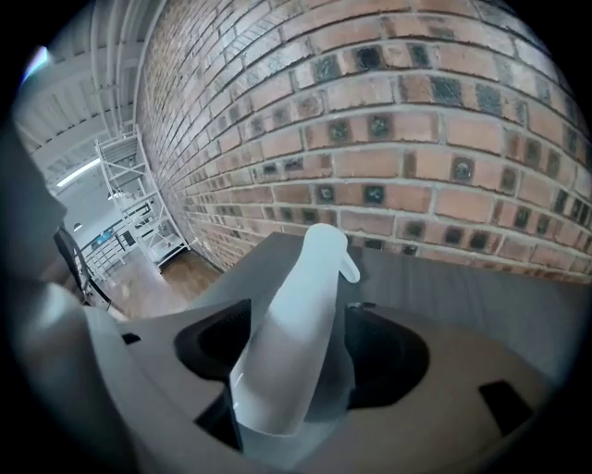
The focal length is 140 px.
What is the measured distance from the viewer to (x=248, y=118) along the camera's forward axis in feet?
0.93

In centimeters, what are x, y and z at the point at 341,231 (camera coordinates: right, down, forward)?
(11.1, -0.3, 32.6)

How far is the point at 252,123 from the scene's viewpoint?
0.947 feet

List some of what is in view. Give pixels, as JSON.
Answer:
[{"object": "bottle", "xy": [297, 343]}]

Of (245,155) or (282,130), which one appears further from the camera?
(245,155)

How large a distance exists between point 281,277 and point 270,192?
268 millimetres

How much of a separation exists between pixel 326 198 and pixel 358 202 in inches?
2.73

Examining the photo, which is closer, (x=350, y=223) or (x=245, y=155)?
(x=350, y=223)

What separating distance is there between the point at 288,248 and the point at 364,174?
195mm

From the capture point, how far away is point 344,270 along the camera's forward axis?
15.9 centimetres

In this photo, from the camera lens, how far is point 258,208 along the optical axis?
0.45 meters

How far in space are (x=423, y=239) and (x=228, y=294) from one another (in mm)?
362

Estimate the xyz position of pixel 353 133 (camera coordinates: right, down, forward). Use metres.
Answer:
(0.101, -0.172, 0.202)

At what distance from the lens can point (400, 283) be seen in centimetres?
13.7

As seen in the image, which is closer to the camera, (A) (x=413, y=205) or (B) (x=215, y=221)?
(A) (x=413, y=205)

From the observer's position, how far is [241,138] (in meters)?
0.33

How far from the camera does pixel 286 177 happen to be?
328 millimetres

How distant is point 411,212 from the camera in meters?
0.22
